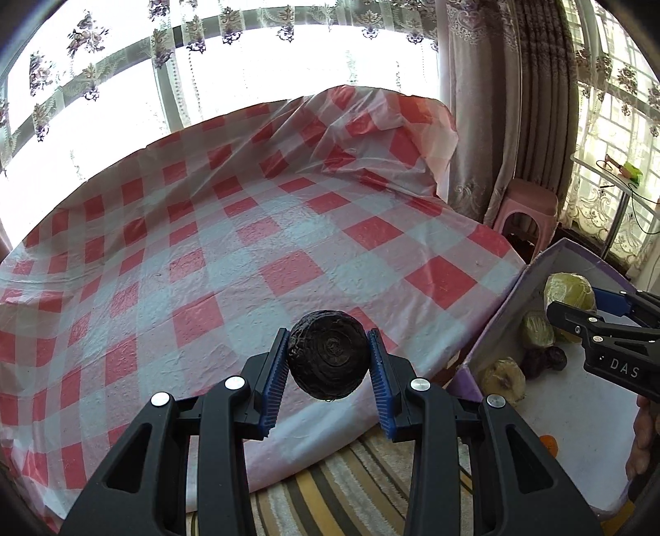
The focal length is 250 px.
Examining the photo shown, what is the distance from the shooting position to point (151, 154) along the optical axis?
0.430 metres

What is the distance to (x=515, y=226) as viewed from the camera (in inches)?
48.87

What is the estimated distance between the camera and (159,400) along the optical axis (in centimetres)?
6.1

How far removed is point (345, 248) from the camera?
290mm

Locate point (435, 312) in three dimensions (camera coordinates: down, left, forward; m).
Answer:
(0.034, -0.091, 0.208)

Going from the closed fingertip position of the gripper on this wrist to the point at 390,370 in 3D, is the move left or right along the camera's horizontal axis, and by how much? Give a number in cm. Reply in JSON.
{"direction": "right", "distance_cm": 2.2}

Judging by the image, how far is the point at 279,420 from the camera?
15.4 cm

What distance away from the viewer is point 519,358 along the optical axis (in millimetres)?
251

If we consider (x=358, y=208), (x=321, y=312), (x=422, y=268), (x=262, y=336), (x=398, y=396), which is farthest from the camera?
(x=358, y=208)

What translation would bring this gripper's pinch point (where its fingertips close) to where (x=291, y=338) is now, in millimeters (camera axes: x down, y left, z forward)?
(-7, 17, -23)

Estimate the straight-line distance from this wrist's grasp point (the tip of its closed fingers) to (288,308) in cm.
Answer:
11.0

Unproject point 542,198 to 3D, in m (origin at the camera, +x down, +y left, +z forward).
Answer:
(-0.334, -0.939, 0.806)

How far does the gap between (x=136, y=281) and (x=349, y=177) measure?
15.70 inches

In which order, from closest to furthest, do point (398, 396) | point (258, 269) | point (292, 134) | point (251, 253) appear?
point (398, 396) → point (258, 269) → point (251, 253) → point (292, 134)

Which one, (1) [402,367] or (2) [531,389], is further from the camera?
(2) [531,389]

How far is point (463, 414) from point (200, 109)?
0.753 metres

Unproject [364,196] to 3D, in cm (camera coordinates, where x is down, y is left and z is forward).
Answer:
(-12.2, -5.2, 38.5)

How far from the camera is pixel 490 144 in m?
0.788

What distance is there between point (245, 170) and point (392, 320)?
0.466m

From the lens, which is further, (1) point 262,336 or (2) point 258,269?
(2) point 258,269

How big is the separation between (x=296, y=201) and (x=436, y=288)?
0.884 ft

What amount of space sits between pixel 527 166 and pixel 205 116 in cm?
157.7

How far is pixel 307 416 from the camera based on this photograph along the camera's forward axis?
15.5cm

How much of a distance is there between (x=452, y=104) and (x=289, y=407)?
1.105m

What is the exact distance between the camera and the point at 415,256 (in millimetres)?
265

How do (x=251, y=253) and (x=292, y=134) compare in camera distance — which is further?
(x=292, y=134)

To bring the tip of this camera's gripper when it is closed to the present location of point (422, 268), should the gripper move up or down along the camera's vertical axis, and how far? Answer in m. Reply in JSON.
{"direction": "up", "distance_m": 0.040}
